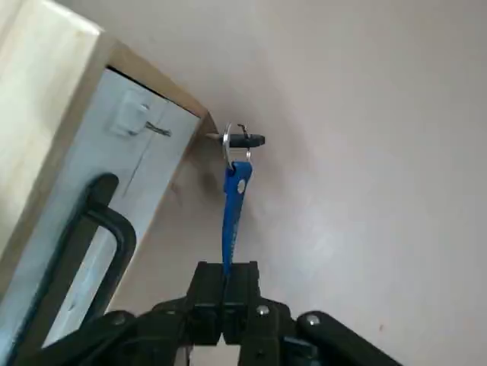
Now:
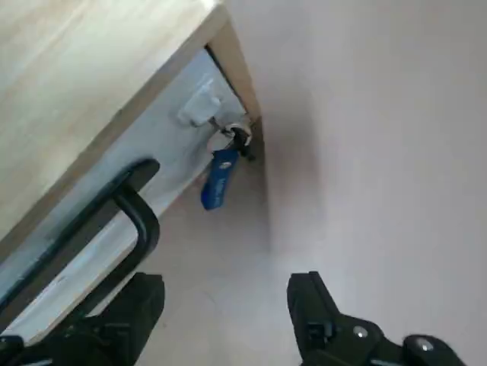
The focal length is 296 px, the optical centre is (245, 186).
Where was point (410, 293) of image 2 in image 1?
[389, 224]
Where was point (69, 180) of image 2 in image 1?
[36, 204]
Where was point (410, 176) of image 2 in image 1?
[355, 122]
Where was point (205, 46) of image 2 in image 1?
[108, 67]
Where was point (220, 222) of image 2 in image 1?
[203, 216]
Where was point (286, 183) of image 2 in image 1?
[250, 163]
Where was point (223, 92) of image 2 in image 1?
[147, 99]
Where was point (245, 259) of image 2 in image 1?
[236, 242]
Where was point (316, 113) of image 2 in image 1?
[256, 93]
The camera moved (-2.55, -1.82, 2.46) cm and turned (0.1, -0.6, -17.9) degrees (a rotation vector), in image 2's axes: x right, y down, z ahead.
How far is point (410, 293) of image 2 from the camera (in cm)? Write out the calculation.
In image 1: (389, 224)
Lens distortion: small
Corrected for the turn = (389, 224) rotated by (-0.1, 0.6, 17.9) degrees = (374, 268)
Disparity in x = 374 − 410 = -36 px
Pixels from centre = 374 − 245 = 129 px
Depth = (focal length × move right − pixels from centre × move ahead) / disparity = (296 × (-2.55) − 129 × 2.46) / (-36) = (-754.8 − 317.34) / (-36) = -1072.14 / (-36) = 29.8 cm
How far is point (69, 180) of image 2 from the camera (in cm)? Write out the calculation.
In image 1: (36, 204)
Lens distortion: small
Corrected for the turn = (36, 204) rotated by (-0.1, 0.6, 17.9) degrees = (45, 140)
Disparity in y = 140 − 180 = -40 px
Pixels from centre = 140 − 186 = -46 px
Depth = (focal length × move down − pixels from centre × move ahead) / disparity = (296 × (-1.82) − (-46) × 2.46) / (-40) = (-538.72 − (-113.16)) / (-40) = -425.56 / (-40) = 10.6 cm
